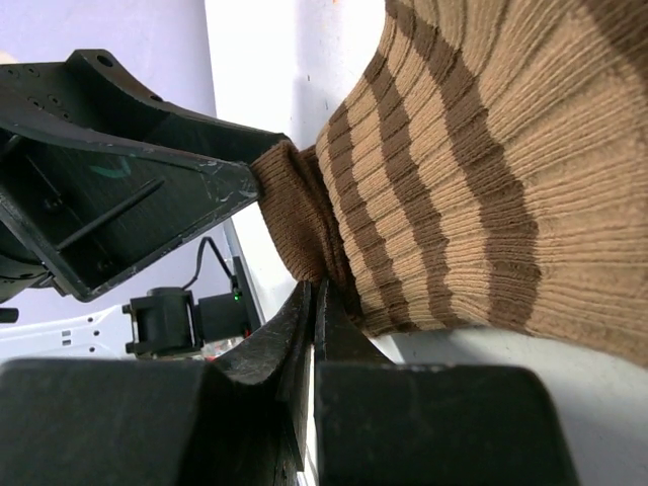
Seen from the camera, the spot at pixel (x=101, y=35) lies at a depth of 0.582 metres.
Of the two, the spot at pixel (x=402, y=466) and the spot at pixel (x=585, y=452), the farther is the spot at pixel (x=585, y=452).
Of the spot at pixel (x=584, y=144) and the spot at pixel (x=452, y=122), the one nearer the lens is the spot at pixel (x=584, y=144).
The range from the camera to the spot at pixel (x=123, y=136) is 0.193 metres.
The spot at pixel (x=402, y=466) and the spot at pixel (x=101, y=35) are 0.727 metres apart.
